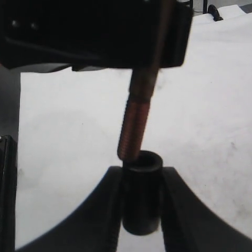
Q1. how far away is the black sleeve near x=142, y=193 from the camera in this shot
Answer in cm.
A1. 10.6 centimeters

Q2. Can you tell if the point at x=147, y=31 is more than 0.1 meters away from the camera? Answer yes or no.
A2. no

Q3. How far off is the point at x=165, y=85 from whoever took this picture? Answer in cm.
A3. 51.0 centimeters

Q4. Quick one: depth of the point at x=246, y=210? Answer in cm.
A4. 32.1 centimeters

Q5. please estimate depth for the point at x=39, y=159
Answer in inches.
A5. 17.1 inches

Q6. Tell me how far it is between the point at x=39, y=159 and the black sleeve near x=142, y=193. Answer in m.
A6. 0.360 meters

